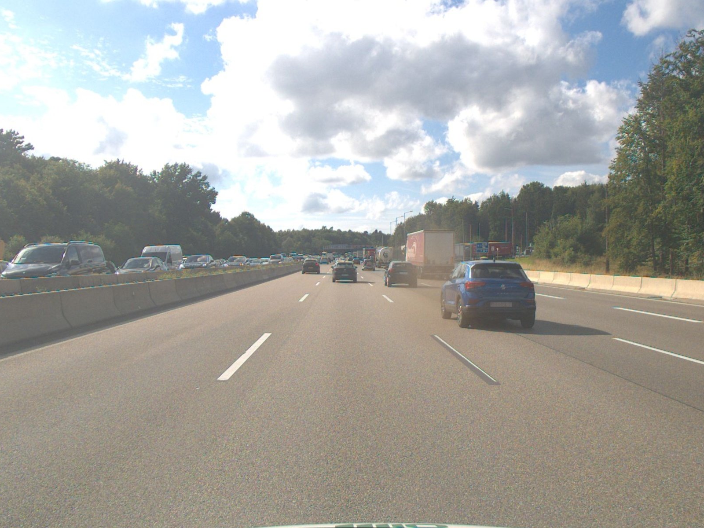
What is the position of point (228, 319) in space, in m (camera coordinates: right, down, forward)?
(-3.20, 1.37, 18.34)

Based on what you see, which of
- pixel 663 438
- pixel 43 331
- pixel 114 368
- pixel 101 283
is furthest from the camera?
pixel 101 283

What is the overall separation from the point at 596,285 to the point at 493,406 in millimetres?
34786

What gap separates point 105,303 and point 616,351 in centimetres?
1216

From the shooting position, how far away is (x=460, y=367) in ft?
33.8

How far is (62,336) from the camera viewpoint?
46.0ft

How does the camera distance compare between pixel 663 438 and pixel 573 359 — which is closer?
pixel 663 438

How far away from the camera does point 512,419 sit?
6989mm

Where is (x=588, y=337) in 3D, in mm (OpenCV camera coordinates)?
(4835, 1435, 14509)

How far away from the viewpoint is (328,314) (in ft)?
66.8

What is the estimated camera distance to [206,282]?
3093 cm

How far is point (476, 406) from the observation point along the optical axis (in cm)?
753

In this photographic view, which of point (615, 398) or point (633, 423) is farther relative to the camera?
point (615, 398)

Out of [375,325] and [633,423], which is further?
[375,325]

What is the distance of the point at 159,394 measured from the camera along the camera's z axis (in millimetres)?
8172

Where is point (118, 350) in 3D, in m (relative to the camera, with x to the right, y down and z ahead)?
(-3.95, 1.39, 12.02)

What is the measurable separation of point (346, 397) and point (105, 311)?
11.4 metres

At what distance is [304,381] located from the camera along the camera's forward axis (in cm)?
910

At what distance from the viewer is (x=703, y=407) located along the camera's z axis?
768 centimetres

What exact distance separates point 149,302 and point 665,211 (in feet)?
230

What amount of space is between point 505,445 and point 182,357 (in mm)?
6691

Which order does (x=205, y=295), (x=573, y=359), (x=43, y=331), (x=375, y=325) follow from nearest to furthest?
(x=573, y=359)
(x=43, y=331)
(x=375, y=325)
(x=205, y=295)

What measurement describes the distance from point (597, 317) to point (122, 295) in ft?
43.2
